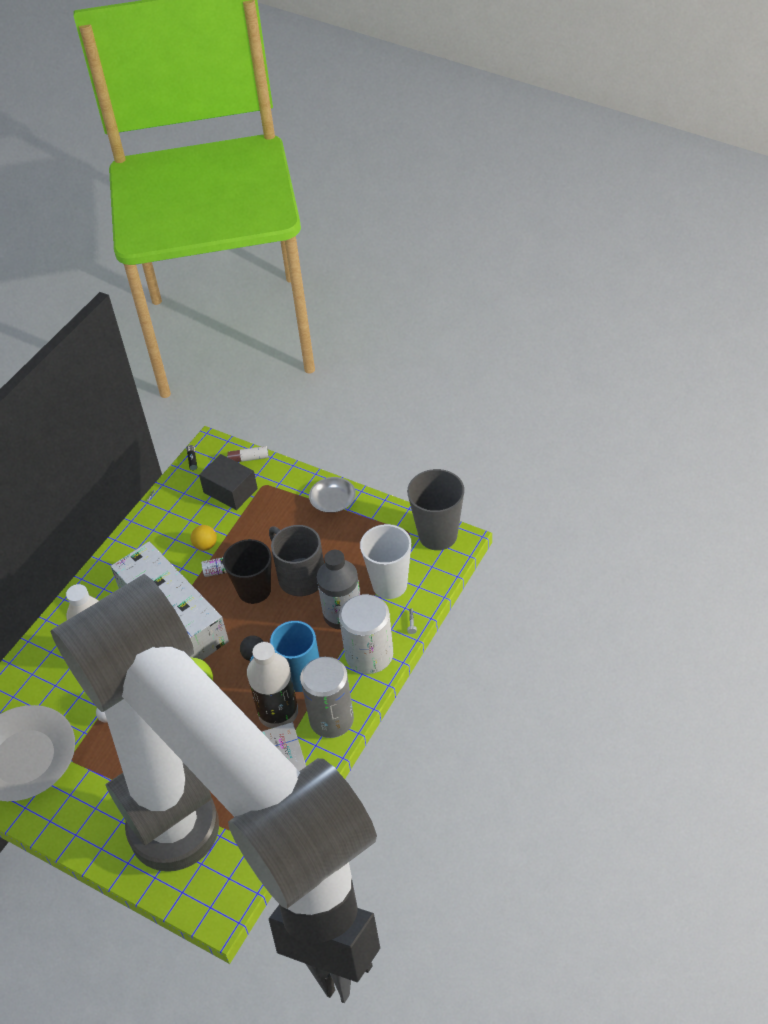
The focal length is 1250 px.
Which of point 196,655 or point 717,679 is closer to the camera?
point 196,655

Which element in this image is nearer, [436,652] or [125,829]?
[125,829]

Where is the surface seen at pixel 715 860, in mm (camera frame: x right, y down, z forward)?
(619, 650, 2342)

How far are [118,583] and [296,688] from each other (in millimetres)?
354

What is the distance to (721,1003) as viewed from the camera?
217.4cm

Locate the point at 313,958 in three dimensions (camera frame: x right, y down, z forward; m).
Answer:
(-0.070, 0.442, 1.242)

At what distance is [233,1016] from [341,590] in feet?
2.83

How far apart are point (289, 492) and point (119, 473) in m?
0.40

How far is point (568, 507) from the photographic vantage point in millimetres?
2922

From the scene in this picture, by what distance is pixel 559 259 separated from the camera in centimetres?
351.0

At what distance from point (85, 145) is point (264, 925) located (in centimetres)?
269.7

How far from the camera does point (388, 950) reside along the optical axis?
2272 millimetres

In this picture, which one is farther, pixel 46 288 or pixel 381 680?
pixel 46 288

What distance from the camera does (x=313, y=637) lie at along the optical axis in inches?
72.69

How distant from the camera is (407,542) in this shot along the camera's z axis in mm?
1950

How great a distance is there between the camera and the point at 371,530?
1.96m

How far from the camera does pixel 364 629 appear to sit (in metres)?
1.83
